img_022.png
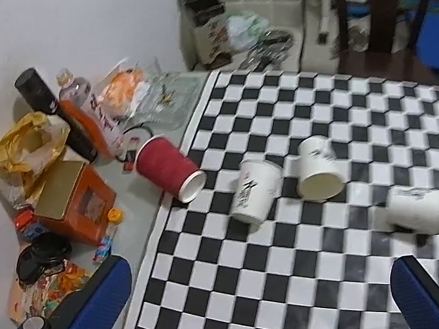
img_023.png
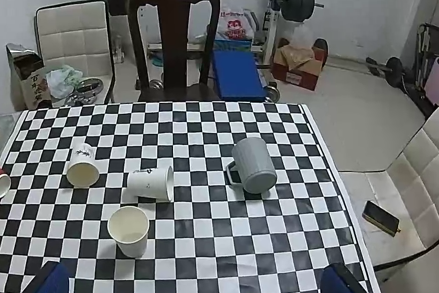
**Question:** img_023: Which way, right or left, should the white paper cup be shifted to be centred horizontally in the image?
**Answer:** right

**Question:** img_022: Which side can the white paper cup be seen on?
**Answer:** right

